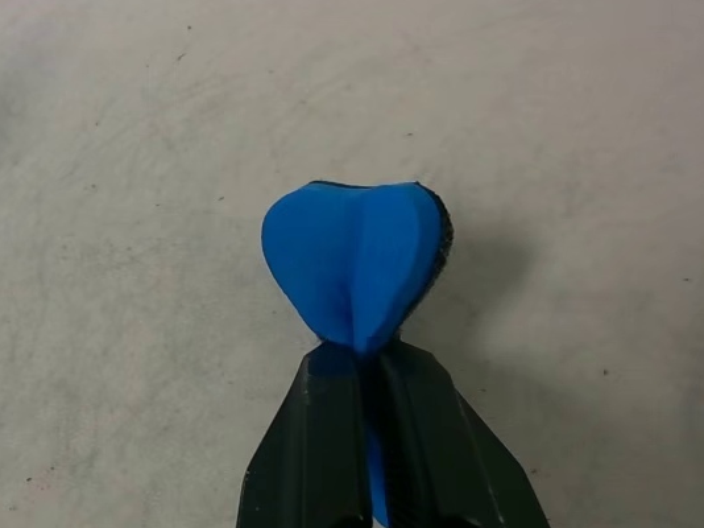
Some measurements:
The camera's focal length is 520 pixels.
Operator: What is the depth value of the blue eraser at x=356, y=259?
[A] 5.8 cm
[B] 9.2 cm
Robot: B
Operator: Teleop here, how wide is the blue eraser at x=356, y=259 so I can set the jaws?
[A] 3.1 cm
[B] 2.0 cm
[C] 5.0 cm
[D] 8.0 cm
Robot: A
